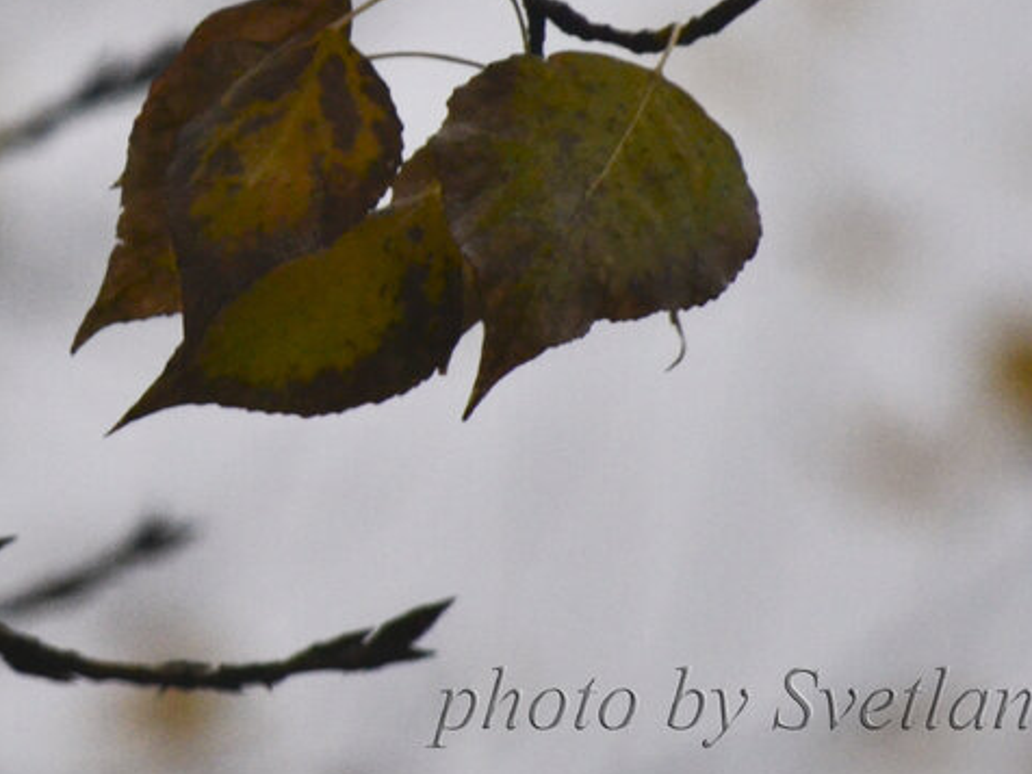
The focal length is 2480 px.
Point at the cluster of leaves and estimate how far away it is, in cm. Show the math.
Pixel: (441, 230)
Edge pixels: (118, 230), (753, 196)
Apparent size = sqrt((753 - 118)^2 + (230 - 196)^2) = 636 px
Actual size ≈ 9.0 cm
Depth = focal length * actual size / apparent size = 2480 * 9.0 / 636 = 35.1 cm
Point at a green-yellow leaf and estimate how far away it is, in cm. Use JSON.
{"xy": [163, 131], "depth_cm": 36.7}
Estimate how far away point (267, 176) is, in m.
0.349
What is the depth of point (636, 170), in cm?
35.1
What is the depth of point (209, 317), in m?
0.344
